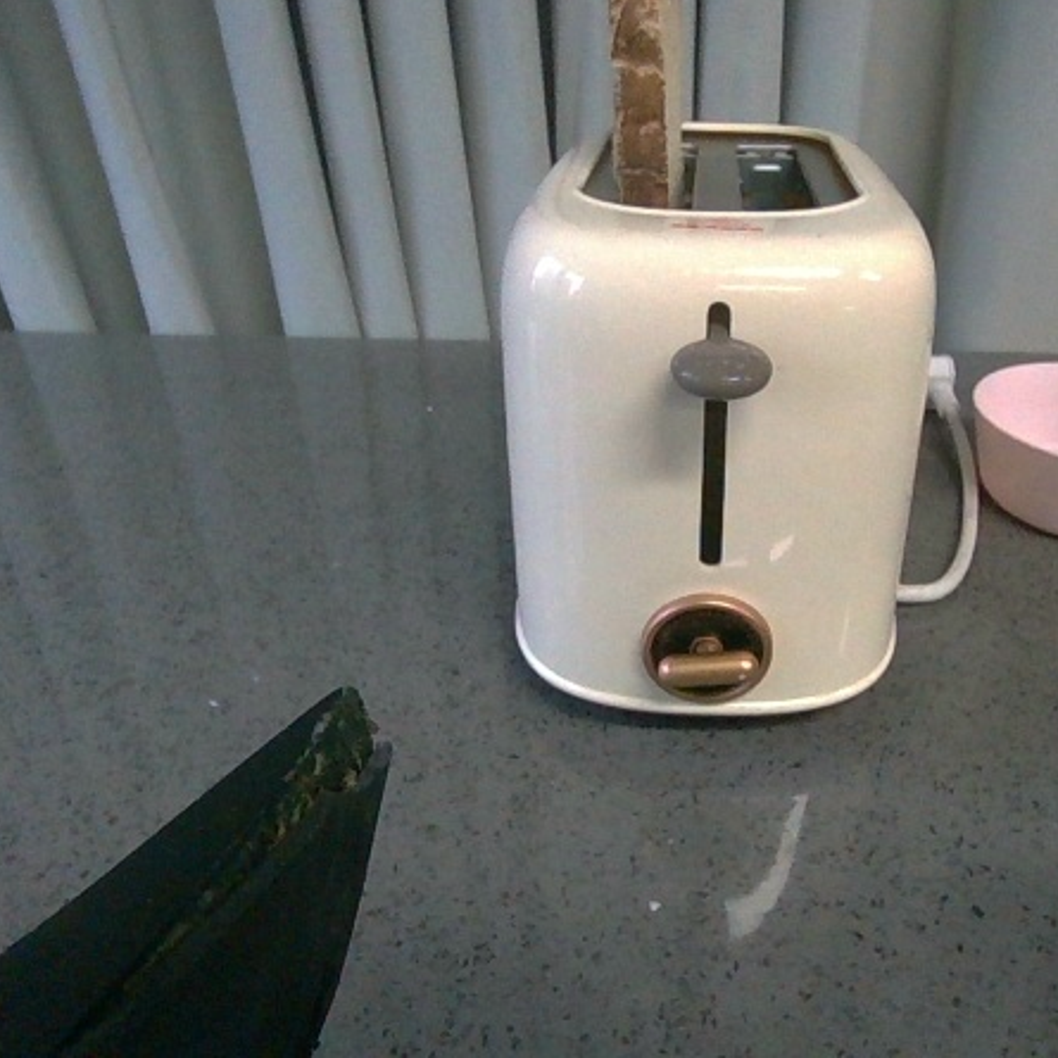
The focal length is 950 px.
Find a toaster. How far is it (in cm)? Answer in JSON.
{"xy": [719, 355], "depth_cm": 22.5}
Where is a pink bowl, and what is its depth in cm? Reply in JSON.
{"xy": [1056, 429], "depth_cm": 48.9}
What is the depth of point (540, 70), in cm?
55.2
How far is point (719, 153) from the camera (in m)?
0.40
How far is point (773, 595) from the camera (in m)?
0.28
